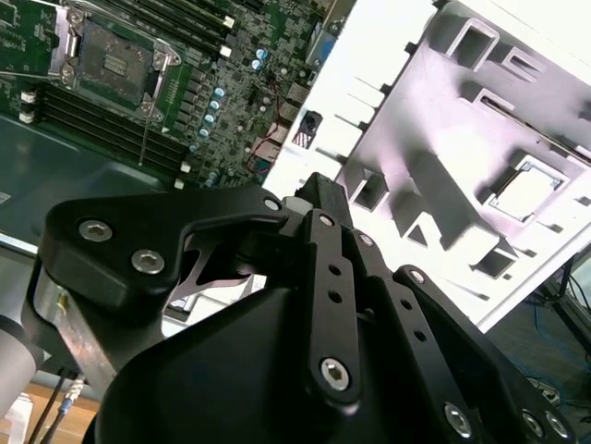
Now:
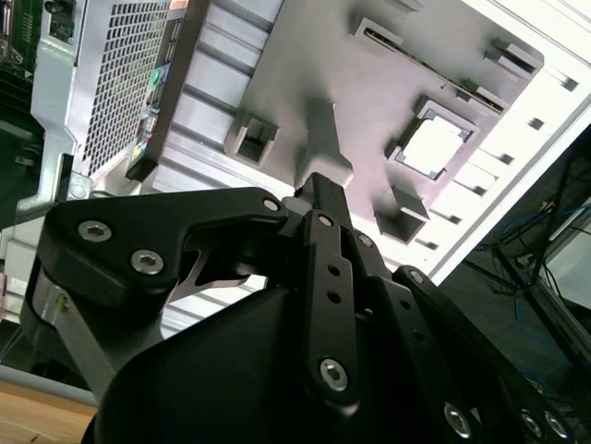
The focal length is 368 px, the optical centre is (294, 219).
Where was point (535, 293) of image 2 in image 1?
[563, 305]
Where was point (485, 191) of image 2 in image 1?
[562, 229]
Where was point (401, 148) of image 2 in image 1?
[495, 195]
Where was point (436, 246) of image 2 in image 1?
[510, 277]
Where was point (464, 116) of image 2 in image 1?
[555, 167]
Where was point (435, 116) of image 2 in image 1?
[531, 167]
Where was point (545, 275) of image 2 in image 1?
[570, 287]
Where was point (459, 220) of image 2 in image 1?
[534, 254]
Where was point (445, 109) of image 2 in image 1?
[540, 162]
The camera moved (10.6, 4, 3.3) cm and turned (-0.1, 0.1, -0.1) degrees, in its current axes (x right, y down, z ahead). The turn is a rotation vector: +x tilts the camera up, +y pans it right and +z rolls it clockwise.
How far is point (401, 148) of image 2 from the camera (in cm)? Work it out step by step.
In image 1: (495, 195)
Lens distortion: small
With the camera's turn undone = (495, 195) rotated by (0.1, -0.1, 0.1) degrees = (494, 195)
Shift in x = 494 - 401 = 93 px
Pixels from centre = 494 - 294 = 200 px
Depth = (focal length × move right - pixels from centre × move ahead) / shift = (368 × 10.6 - 200 × 3.3) / 93 = (3900.8 - 660) / 93 = 3240.8 / 93 = 34.8 cm
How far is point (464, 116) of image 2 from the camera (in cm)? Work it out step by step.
In image 1: (555, 167)
Lens distortion: small
With the camera's turn undone = (555, 167) rotated by (0.1, -0.1, 0.1) degrees = (554, 167)
Shift in x = 554 - 464 = 90 px
Pixels from centre = 554 - 294 = 260 px
Depth = (focal length × move right - pixels from centre × move ahead) / shift = (368 × 10.6 - 260 × 3.3) / 90 = (3900.8 - 858) / 90 = 3042.8 / 90 = 33.8 cm
